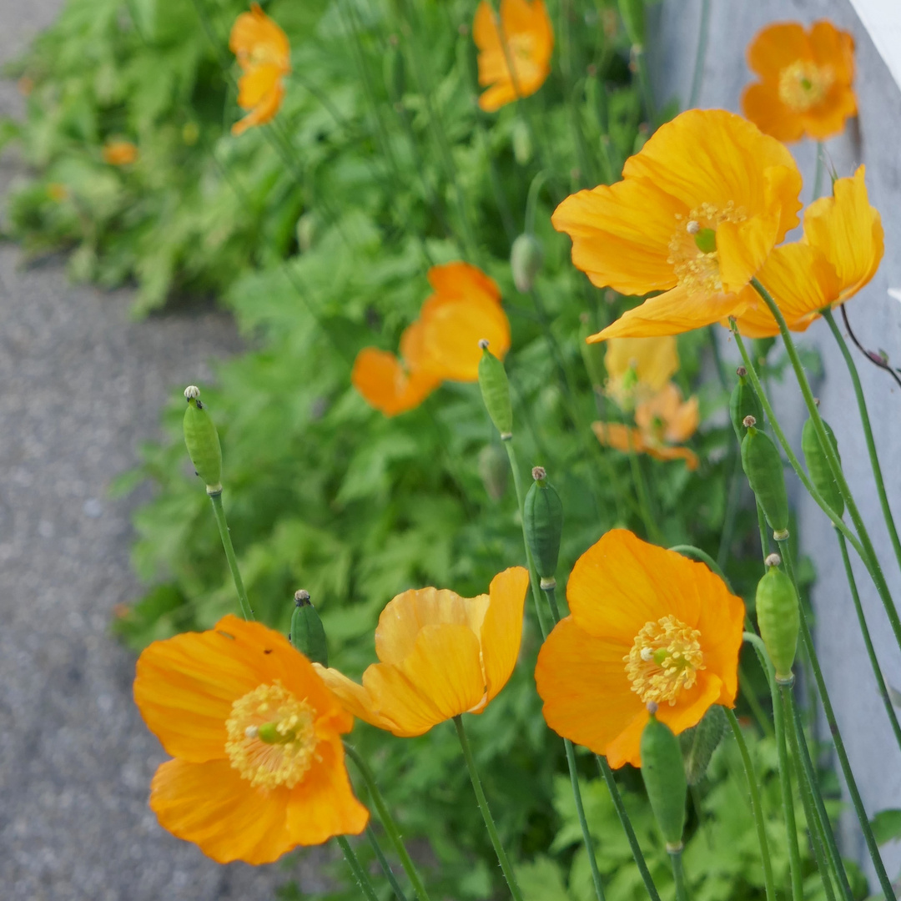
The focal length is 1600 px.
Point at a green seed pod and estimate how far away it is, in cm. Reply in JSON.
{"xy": [665, 779], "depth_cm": 32.7}
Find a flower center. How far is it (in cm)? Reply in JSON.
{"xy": [271, 737], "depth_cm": 35.5}
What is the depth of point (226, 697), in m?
0.366
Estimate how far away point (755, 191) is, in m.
0.375
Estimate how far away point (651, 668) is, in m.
0.376
